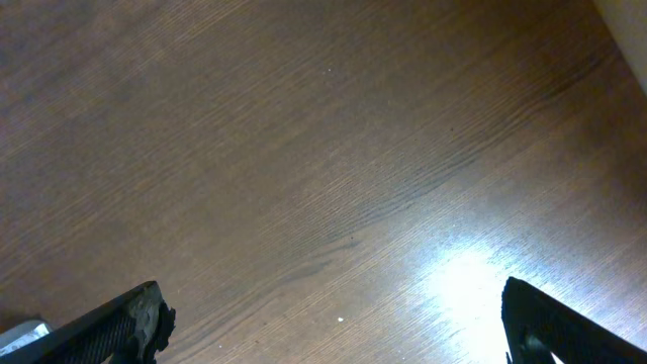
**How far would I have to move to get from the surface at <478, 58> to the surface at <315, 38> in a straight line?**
Roughly 18.0 cm

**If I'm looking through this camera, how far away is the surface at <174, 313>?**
Roughly 32.4 cm

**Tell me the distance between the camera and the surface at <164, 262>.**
Roughly 33.9 cm

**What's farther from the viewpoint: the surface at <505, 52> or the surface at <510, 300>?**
The surface at <505, 52>

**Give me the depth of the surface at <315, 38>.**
Roughly 34.5 cm

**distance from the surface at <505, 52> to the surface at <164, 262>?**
Roughly 43.2 cm

